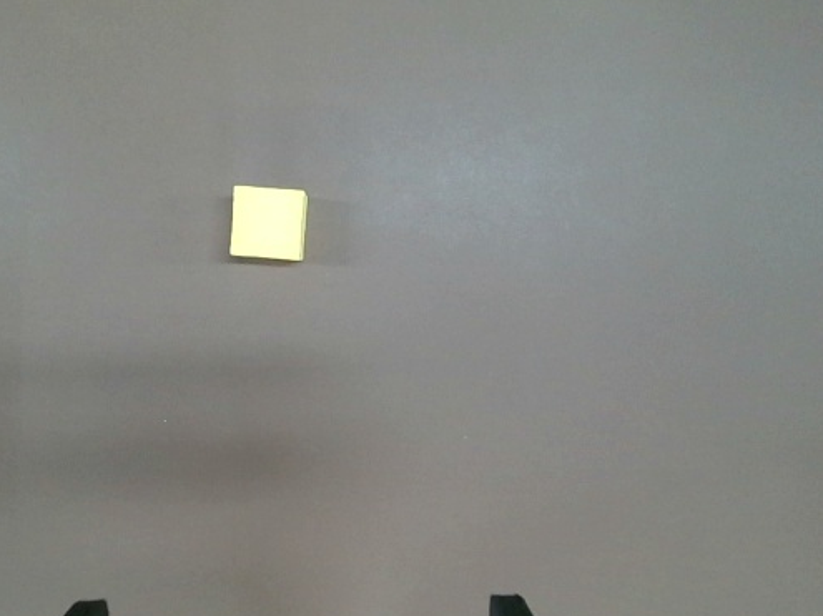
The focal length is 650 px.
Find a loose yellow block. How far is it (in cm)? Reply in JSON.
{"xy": [268, 223], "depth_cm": 56.1}
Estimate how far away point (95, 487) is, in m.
0.671
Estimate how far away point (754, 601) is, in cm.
68.5
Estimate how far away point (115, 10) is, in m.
0.585
